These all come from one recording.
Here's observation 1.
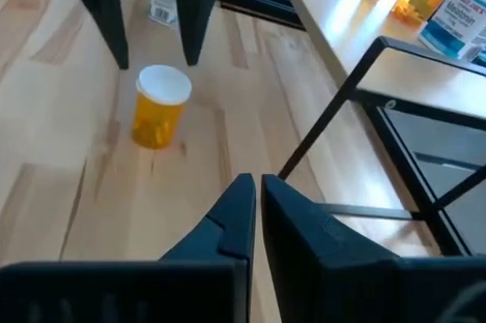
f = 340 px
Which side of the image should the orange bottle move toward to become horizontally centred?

right

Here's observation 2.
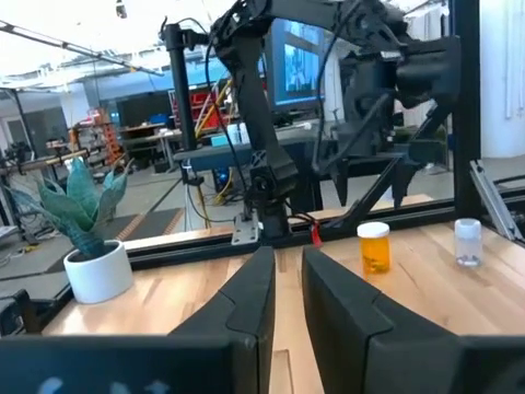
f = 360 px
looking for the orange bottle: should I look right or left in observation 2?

right

